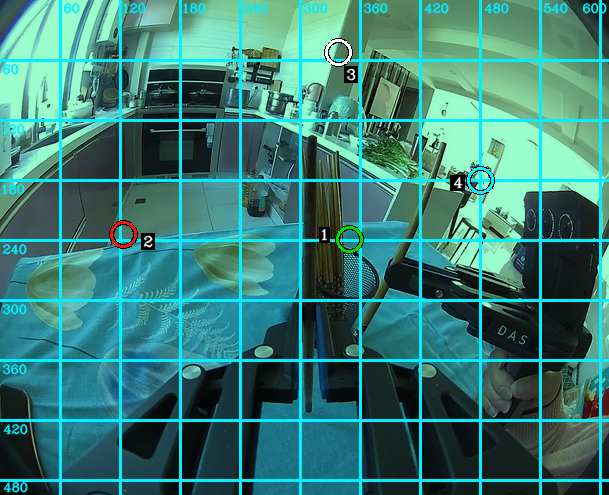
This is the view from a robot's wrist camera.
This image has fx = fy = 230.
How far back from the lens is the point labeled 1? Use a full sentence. In camera coordinates, the point labeled 1 has a depth of 47cm.
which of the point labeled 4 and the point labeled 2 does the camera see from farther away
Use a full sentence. When the point labeled 4 and the point labeled 2 are compared by camera distance, the farther is the point labeled 4.
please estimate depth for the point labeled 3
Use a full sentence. The point labeled 3 lies at roughly 138cm from the camera.
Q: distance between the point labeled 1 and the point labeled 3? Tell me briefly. Straight-line distance, the point labeled 1 to the point labeled 3: 179cm.
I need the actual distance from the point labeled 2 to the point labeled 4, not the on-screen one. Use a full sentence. The distance from the point labeled 2 to the point labeled 4 is 711cm.
